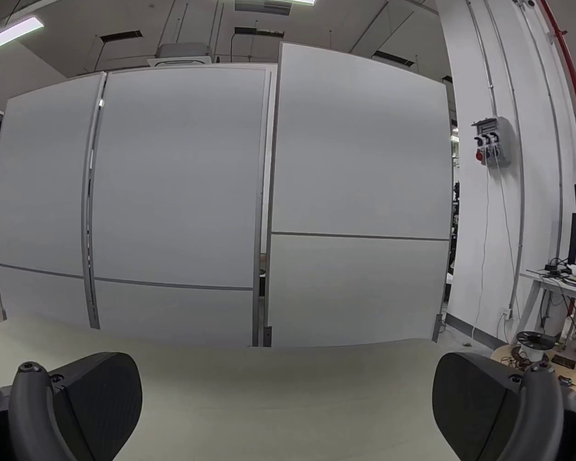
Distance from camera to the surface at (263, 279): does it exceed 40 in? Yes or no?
Yes.
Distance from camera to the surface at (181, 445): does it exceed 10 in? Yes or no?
Yes.
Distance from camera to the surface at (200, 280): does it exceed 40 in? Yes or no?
Yes.
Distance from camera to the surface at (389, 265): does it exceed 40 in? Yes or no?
Yes.
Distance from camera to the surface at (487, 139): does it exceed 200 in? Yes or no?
No.
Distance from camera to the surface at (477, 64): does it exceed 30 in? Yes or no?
Yes.
